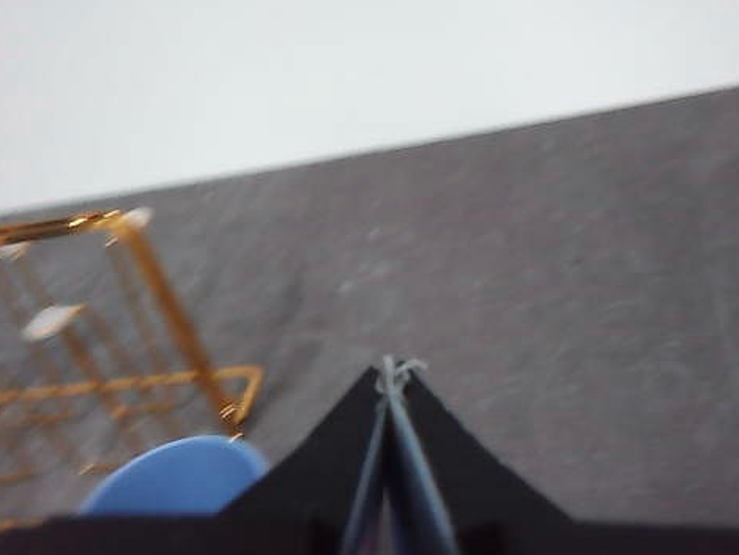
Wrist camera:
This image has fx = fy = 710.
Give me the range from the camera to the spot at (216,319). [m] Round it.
0.59

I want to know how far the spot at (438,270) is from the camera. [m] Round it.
0.57

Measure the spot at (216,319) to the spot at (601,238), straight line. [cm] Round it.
31

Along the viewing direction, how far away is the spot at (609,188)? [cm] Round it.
61

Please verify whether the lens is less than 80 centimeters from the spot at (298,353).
yes

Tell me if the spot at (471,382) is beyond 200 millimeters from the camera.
yes

